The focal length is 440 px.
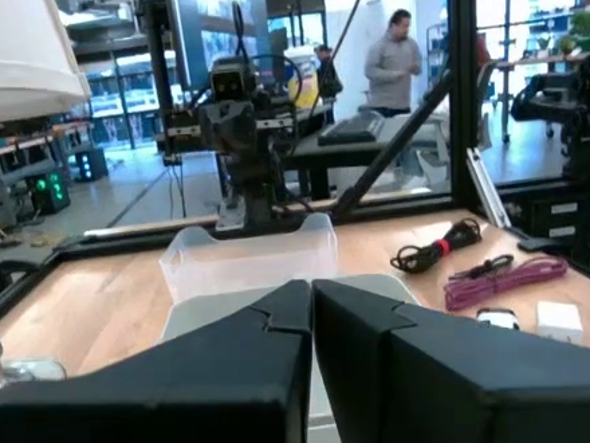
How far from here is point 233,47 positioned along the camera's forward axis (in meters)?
1.373

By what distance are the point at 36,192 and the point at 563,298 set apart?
4462 mm

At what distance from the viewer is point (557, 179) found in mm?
794

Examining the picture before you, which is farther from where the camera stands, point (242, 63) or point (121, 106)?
point (121, 106)

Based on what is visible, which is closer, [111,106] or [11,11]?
[11,11]

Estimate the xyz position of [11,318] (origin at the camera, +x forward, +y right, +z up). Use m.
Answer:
(0.535, -0.368, -0.126)

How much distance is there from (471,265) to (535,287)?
0.083 metres

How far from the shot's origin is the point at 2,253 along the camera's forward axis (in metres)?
3.159

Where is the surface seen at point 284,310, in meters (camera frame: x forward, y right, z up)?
(0.076, -0.002, -0.016)

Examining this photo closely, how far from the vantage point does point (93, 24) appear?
168.60 inches

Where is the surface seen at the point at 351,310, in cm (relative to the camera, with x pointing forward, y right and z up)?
(7.6, 1.0, -1.5)

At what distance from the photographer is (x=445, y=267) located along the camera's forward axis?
1.830 ft

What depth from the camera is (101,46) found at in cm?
422.5

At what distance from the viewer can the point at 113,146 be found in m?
4.488

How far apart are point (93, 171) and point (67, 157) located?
28.3 centimetres

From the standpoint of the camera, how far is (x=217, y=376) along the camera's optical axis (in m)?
0.045

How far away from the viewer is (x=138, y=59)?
14.074 ft

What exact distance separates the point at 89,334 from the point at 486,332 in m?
0.506

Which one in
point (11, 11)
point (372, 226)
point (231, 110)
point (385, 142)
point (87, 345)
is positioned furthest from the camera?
point (385, 142)

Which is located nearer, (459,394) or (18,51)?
(459,394)

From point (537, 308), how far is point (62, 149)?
4774 millimetres

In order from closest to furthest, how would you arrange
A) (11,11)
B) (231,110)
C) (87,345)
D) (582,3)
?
(11,11) < (87,345) < (231,110) < (582,3)

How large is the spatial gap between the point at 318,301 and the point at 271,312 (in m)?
0.019
